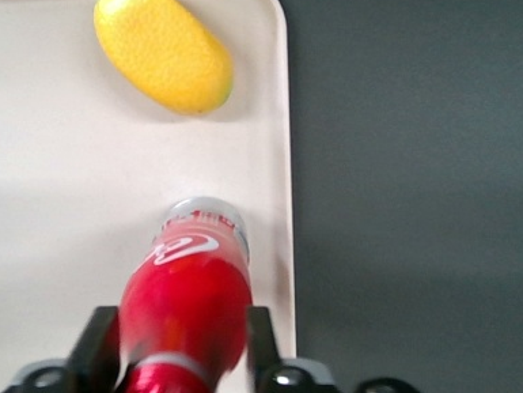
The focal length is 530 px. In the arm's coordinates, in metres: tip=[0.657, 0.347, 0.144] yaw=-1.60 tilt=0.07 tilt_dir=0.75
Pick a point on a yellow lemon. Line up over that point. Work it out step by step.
Yellow lemon: pixel (162, 48)
Spot straight below the gripper: (175, 334)
Gap right in the image ≈ -0.017 m
Gap up in the image ≈ 0.098 m
Image right, in the arm's axes = (cos(yaw), sin(yaw)) = (cos(-1.60), sin(-1.60)) = (-0.029, -1.000)
Image up, in the arm's axes = (-sin(yaw), cos(yaw)) = (1.000, -0.029)
Move = gap right × image right + gap up × image up = -0.017 × (-0.029, -1.000) + 0.098 × (1.000, -0.029) = (0.098, 0.014) m
Target = tip + move = (0.657, 0.347) + (0.098, 0.014) = (0.755, 0.361) m
Distance to move = √(0.098² + 0.014²) = 0.099 m
Lined up to begin with (within 0.02 m)? 0.099 ≥ 0.02, so no
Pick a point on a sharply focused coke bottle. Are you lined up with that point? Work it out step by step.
Sharply focused coke bottle: pixel (185, 302)
Spot straight below the gripper: (175, 334)
Gap right in the image ≈ 0.003 m
Gap up in the image ≈ 0.008 m
Image right, in the arm's axes = (cos(yaw), sin(yaw)) = (cos(-1.60), sin(-1.60)) = (-0.029, -1.000)
Image up, in the arm's axes = (-sin(yaw), cos(yaw)) = (1.000, -0.029)
Move = gap right × image right + gap up × image up = 0.003 × (-0.029, -1.000) + 0.008 × (1.000, -0.029) = (0.008, -0.003) m
Target = tip + move = (0.657, 0.347) + (0.008, -0.003) = (0.665, 0.344) m
Distance to move = √(0.008² + (-0.003)²) = 0.009 m
Lined up (within 0.02 m)? 0.009 < 0.02, so yes
